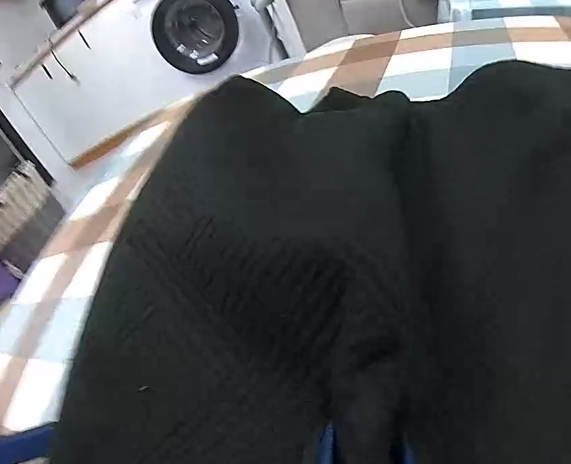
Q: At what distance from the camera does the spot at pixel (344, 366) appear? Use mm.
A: It's roughly 130 mm from the lens.
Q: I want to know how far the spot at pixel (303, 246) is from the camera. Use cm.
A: Close to 16.7 cm.
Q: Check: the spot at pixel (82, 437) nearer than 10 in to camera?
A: Yes.
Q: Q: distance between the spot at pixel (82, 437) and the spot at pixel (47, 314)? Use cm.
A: ~24.8 cm
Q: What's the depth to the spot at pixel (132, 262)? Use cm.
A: I'd say 20.7 cm.
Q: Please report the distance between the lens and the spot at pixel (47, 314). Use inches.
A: I'd say 13.7 in.
